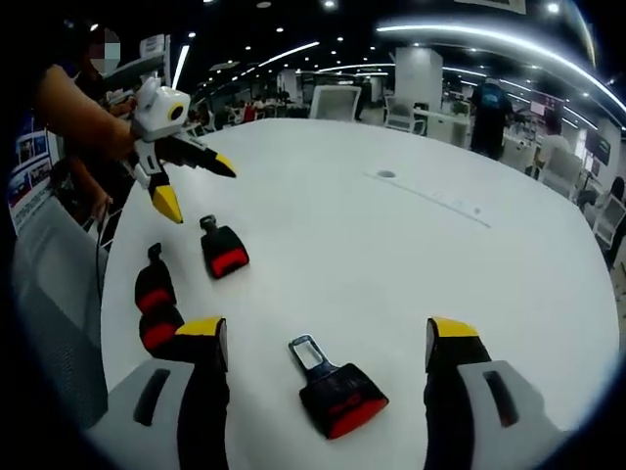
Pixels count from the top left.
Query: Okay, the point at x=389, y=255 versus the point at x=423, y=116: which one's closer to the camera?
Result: The point at x=389, y=255
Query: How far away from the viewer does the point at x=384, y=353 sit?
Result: 15 cm
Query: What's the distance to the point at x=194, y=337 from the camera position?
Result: 8 cm
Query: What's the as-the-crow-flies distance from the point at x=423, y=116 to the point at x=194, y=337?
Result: 316 cm
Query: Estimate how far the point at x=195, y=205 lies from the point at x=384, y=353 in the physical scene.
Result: 44 cm
